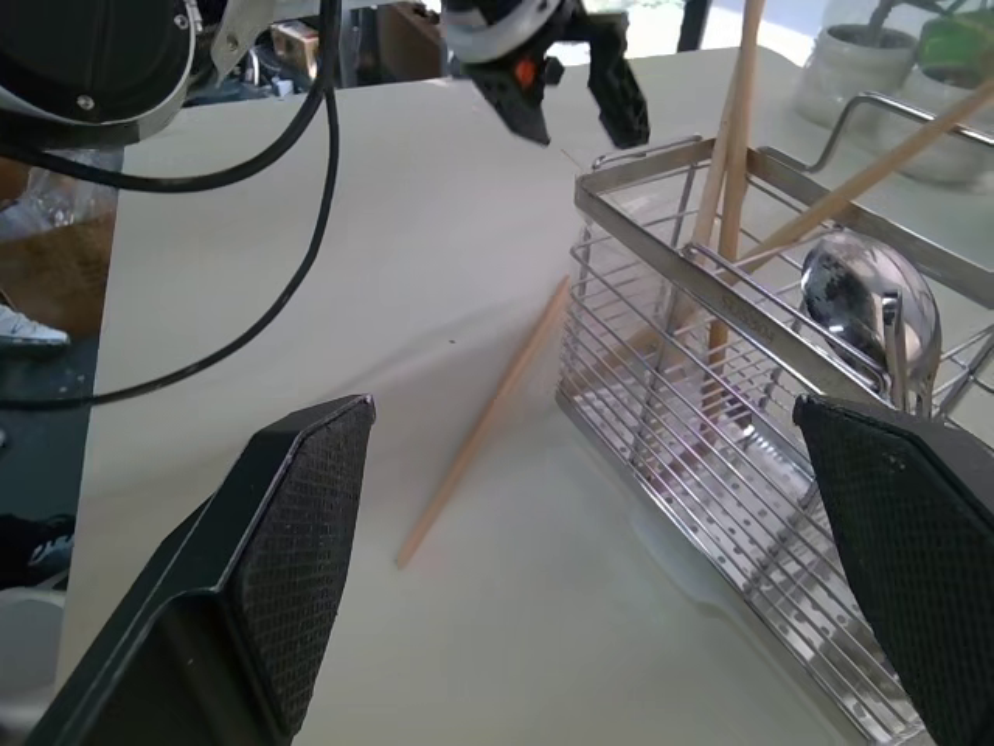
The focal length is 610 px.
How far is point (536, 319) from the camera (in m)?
0.401
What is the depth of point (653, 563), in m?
0.278
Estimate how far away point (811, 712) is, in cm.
23.4
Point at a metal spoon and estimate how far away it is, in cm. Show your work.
Pixel: (854, 302)
Edge pixels: (811, 252), (937, 366)
Span in pixels = √((937 - 811)² + (366 - 252)²) = 170 px
Physical span ≈ 4.8 cm
Distance = focal length × physical span / span in pixels = 610 × 4.8 / 170 = 17.2 cm
